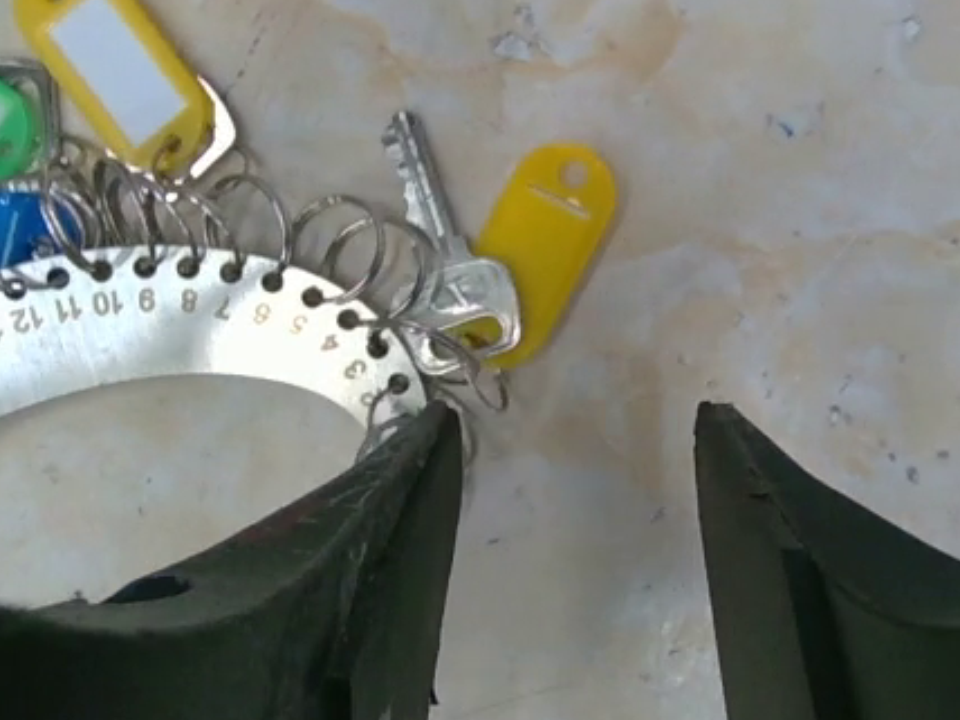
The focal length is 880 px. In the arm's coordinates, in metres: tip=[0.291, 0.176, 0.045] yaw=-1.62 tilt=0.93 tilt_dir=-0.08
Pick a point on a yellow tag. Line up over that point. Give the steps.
Yellow tag: pixel (548, 225)
Where the gripper would land: (577, 406)
Gap right in the picture ~ -0.007 m
Gap up in the picture ~ 0.037 m
Picture right, in the arm's axes = (cos(yaw), sin(yaw)) = (cos(-1.62), sin(-1.62)) = (-0.049, -0.999)
Picture up, in the arm's axes = (-sin(yaw), cos(yaw)) = (0.999, -0.049)
Move = gap right * picture right + gap up * picture up = -0.007 * (-0.049, -0.999) + 0.037 * (0.999, -0.049) = (0.037, 0.005) m
New position = tip + move = (0.291, 0.176) + (0.037, 0.005) = (0.328, 0.181) m
Distance to move = sqrt(0.037**2 + 0.005**2) = 0.037 m
Lined up before the move (within 0.02 m)? 0.037 >= 0.02, so no
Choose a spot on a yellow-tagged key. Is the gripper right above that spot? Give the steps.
Yellow-tagged key: pixel (99, 43)
Where the gripper would land: (577, 406)
Gap right in the picture ~ -0.097 m
Gap up in the picture ~ 0.071 m
Picture right, in the arm's axes = (cos(yaw), sin(yaw)) = (cos(-1.62), sin(-1.62)) = (-0.049, -0.999)
Picture up, in the arm's axes = (-sin(yaw), cos(yaw)) = (0.999, -0.049)
Move = gap right * picture right + gap up * picture up = -0.097 * (-0.049, -0.999) + 0.071 * (0.999, -0.049) = (0.076, 0.093) m
New position = tip + move = (0.291, 0.176) + (0.076, 0.093) = (0.367, 0.269) m
Distance to move = sqrt(0.076**2 + 0.093**2) = 0.120 m
Lined up (within 0.02 m)? 0.120 >= 0.02, so no
